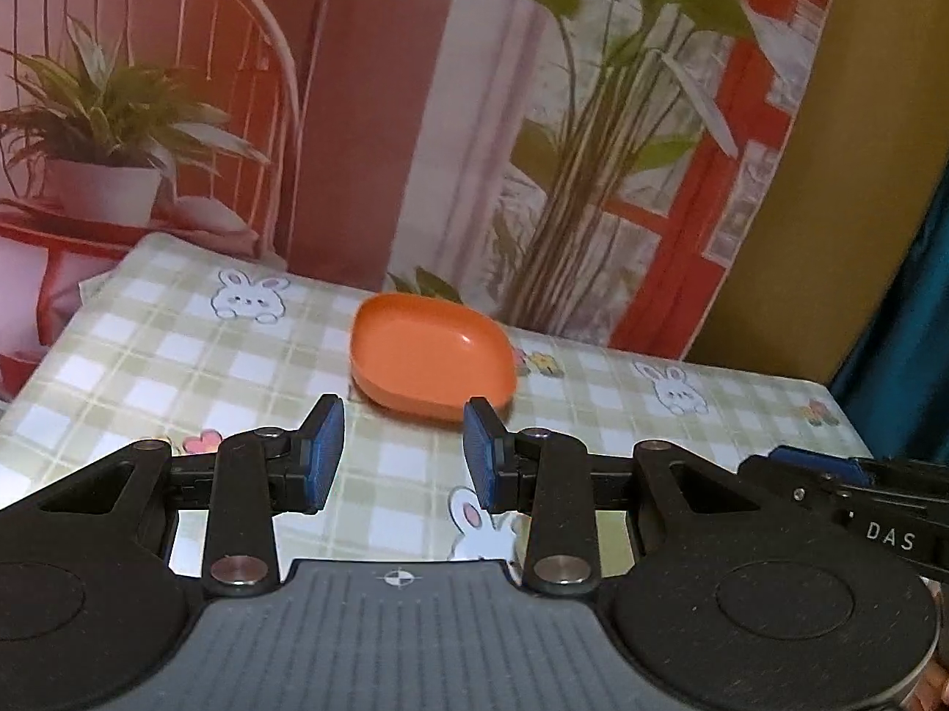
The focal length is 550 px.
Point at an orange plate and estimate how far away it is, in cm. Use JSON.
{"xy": [420, 356], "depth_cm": 50.6}
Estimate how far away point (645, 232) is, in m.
0.56
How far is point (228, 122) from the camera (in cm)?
51.2
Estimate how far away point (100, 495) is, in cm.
7.8
